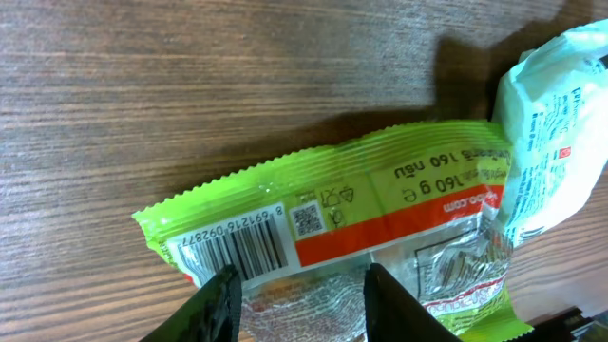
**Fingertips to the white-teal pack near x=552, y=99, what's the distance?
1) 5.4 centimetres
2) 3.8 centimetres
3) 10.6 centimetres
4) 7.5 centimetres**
3) 10.6 centimetres

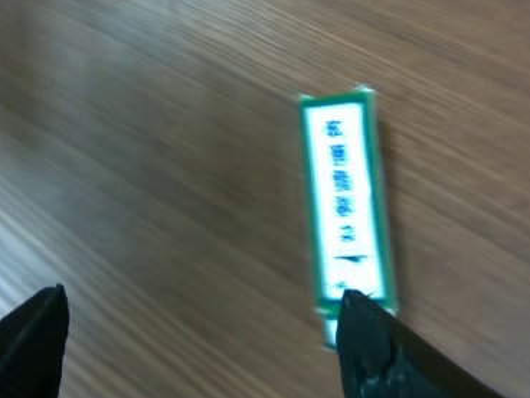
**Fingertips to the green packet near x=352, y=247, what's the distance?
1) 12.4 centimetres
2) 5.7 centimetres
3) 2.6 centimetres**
1) 12.4 centimetres

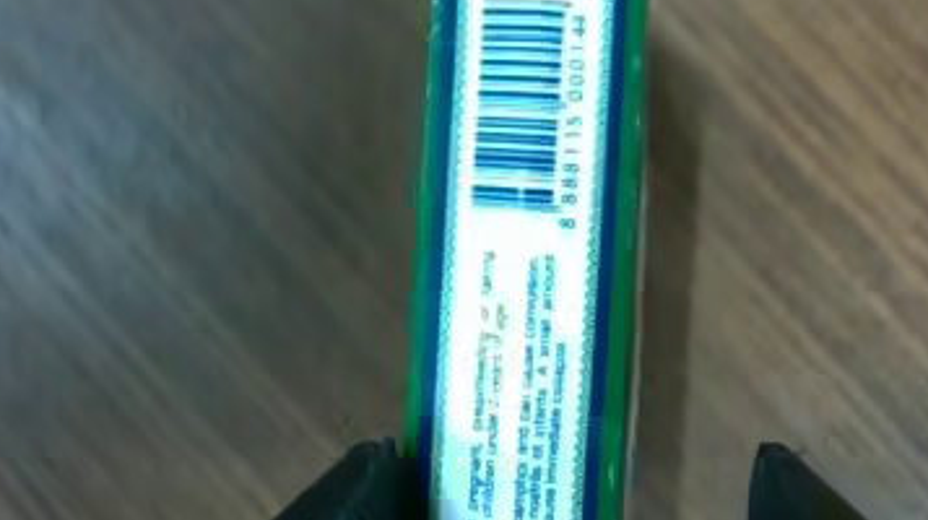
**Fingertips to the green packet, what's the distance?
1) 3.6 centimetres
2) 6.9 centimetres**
1) 3.6 centimetres

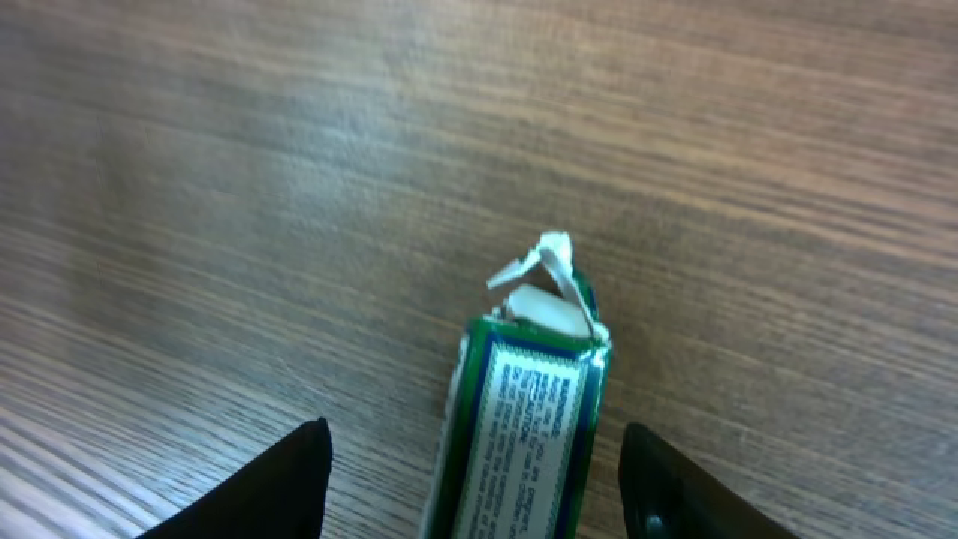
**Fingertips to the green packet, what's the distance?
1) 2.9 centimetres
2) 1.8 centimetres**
2) 1.8 centimetres

